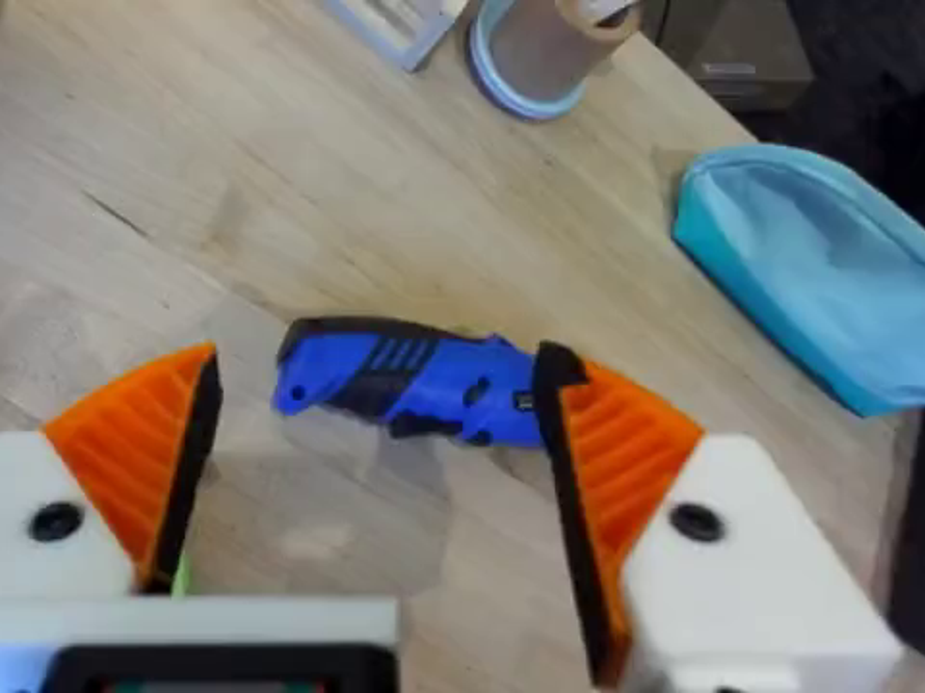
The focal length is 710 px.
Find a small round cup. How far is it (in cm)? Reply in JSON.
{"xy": [538, 47], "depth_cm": 37.6}
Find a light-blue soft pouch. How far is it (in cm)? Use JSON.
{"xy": [827, 270], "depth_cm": 42.3}
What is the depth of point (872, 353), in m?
0.438
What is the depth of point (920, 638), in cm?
45.1
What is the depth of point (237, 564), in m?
0.304
